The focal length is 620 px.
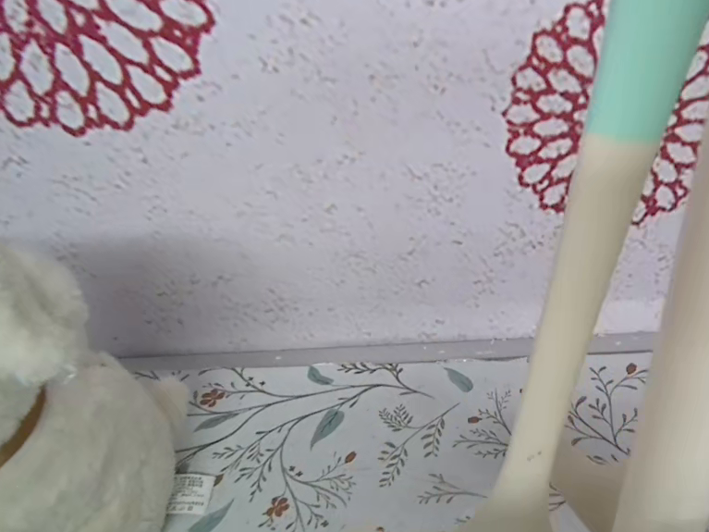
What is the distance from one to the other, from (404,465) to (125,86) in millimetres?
287

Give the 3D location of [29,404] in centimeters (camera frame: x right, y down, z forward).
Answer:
(-14.2, 6.0, 33.3)

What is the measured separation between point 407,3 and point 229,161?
0.163m

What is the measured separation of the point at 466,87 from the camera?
39.5 cm

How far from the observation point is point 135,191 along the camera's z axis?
487 mm

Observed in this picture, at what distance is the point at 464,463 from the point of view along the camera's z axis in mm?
404

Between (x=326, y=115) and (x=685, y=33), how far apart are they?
0.353 meters

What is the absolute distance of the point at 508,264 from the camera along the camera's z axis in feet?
1.544

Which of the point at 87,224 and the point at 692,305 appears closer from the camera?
the point at 692,305

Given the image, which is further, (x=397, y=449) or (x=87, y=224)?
(x=87, y=224)

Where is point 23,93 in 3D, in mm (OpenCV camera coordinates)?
(-197, -101, 455)

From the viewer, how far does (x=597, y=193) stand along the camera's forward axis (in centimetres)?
10.5

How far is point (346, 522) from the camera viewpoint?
0.395 metres

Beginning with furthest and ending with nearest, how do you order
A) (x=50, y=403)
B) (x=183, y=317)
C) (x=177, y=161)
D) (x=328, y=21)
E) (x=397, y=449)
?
(x=183, y=317), (x=177, y=161), (x=397, y=449), (x=328, y=21), (x=50, y=403)

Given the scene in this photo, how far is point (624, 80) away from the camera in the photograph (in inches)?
3.67

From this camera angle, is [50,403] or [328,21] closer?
[50,403]

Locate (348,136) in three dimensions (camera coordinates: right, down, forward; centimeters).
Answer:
(0.0, -8.2, 43.4)

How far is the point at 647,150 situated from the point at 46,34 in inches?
16.29

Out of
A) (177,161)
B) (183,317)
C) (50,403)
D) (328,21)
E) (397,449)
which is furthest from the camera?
(183,317)

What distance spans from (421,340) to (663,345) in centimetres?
43.9

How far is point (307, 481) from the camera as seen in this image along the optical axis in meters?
0.423

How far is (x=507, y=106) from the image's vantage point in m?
0.397

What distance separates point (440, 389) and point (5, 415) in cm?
25.2
